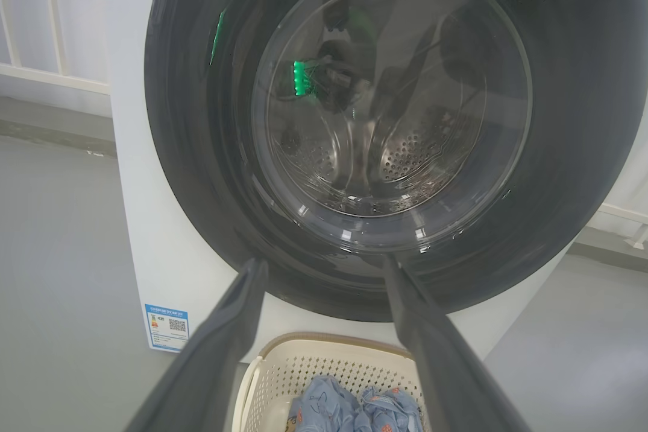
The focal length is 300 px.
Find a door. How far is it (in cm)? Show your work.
Position in the image: (188, 150)
Edges: (159, 161), (624, 161)
Apparent span = 624 - 159 = 465 px
Actual span ≈ 46.1 cm
Depth = focal length · actual span / apparent span = 300 · 46.1 / 465 = 29.7 cm
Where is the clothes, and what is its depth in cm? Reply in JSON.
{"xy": [345, 414], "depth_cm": 43.7}
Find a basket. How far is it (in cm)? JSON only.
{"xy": [273, 373], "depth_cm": 46.1}
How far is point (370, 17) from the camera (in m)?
0.28
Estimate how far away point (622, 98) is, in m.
0.25
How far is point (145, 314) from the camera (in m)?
0.46
